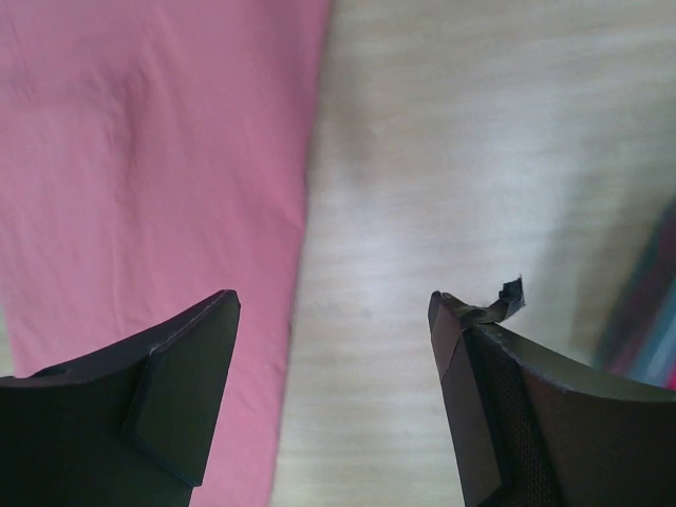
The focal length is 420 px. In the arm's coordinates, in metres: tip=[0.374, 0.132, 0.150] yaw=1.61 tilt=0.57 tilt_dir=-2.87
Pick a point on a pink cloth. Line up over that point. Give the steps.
Pink cloth: at (158, 116)
Going straight down, the gripper lands at: (364, 215)
Offset right in the image ≈ -0.136 m
Offset up in the image ≈ 0.063 m
Image right, in the arm's axes = (cos(yaw), sin(yaw)) = (cos(1.61), sin(1.61)) = (-0.039, 0.999)
Image up, in the arm's axes = (-sin(yaw), cos(yaw)) = (-0.999, -0.039)
Move = offset right × image right + offset up × image up = -0.136 × (-0.039, 0.999) + 0.063 × (-0.999, -0.039) = (-0.058, -0.138) m
Target = tip + move = (0.374, 0.132) + (-0.058, -0.138) = (0.316, -0.006) m
Distance to move = √((-0.058)² + (-0.138)²) = 0.150 m
Lined up already (within 0.02 m)? 0.150 ≥ 0.02, so no
